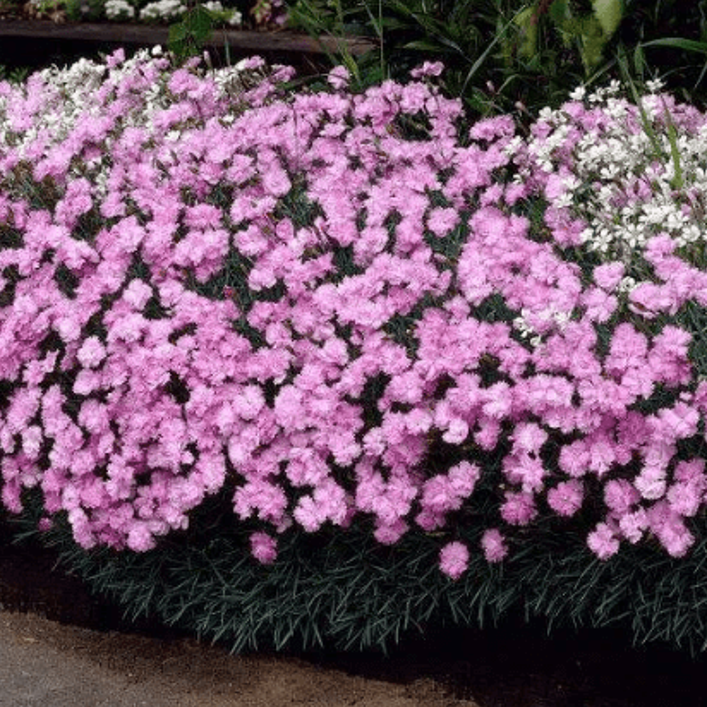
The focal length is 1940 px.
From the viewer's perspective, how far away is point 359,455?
378 centimetres

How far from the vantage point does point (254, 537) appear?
390cm

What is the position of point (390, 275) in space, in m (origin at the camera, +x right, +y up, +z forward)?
(0.07, 0.16, 3.93)

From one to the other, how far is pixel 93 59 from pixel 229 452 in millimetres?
3900

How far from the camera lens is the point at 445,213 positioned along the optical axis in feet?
13.5

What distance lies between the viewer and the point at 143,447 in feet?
13.4

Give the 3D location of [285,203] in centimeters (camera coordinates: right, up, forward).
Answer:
(-16, 35, 447)

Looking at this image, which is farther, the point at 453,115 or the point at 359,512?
the point at 453,115

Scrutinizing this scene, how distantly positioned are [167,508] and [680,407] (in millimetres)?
1105

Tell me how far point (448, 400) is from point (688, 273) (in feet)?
1.66

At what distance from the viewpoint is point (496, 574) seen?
12.3 feet

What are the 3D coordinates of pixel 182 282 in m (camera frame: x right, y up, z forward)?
(-0.37, 0.15, 4.21)

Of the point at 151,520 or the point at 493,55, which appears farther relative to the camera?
the point at 493,55

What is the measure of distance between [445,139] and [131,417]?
1.05 meters

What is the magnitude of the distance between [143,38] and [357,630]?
13.2 feet

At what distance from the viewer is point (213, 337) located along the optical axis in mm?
3980

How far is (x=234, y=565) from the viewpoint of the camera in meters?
4.11

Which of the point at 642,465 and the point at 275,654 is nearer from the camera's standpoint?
the point at 642,465

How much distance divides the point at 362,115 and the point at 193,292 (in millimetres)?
771

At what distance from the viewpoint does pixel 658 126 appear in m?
4.51

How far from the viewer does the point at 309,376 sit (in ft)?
12.6
